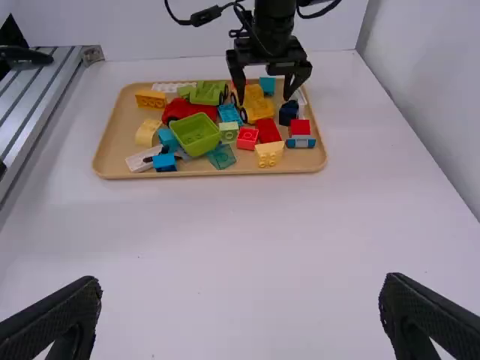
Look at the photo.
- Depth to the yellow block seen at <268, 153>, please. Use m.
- around 0.456 m
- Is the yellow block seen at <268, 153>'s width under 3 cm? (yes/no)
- no
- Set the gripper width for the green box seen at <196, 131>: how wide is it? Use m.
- around 0.064 m
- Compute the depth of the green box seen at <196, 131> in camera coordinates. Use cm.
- around 49.4 cm
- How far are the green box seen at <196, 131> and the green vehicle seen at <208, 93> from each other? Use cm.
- around 10.0 cm
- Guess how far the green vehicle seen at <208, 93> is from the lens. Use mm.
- around 550 mm
